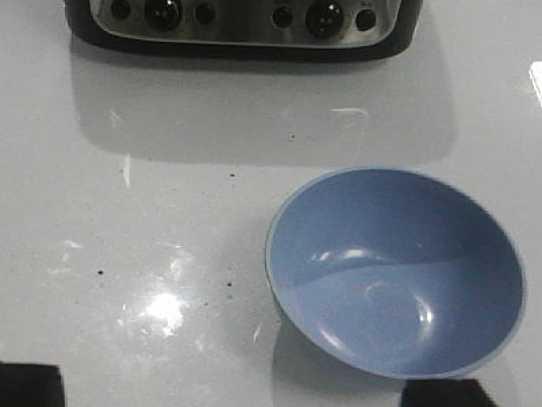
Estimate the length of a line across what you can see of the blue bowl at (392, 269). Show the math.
True size ≈ 13.3 cm
Edge pixels: (271, 232), (521, 315)
Apparent size = sqrt((521 - 271)^2 + (315 - 232)^2) = 263 px
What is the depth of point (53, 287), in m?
0.39
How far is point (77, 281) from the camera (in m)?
0.39
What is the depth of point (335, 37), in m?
0.48
